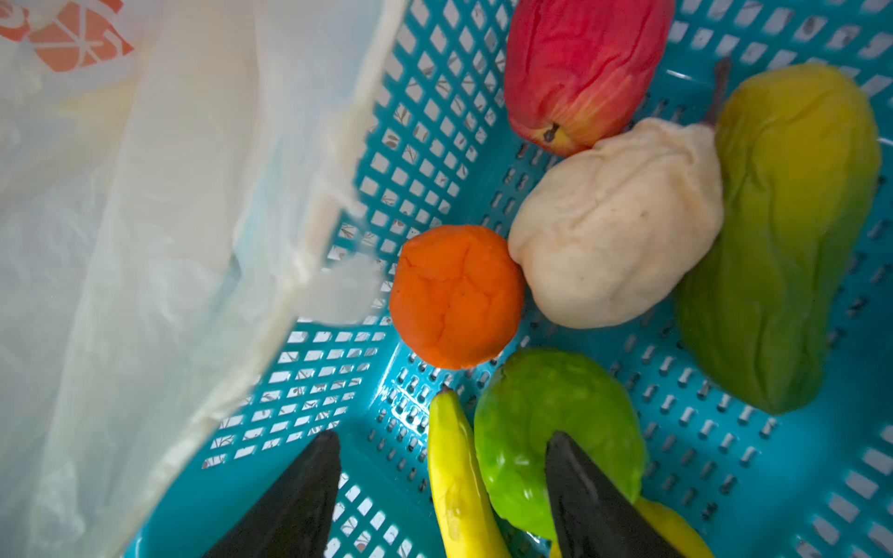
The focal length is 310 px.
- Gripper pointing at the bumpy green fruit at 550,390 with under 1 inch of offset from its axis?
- no
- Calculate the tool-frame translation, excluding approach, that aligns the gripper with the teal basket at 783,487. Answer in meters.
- 0.152 meters to the right and 0.055 meters down
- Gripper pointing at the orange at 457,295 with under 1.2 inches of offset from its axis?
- yes
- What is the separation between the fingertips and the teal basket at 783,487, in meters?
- 0.163 meters
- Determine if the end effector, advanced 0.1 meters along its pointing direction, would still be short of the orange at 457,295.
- no
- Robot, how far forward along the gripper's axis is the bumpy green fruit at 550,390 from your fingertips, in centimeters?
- 2.6 centimeters
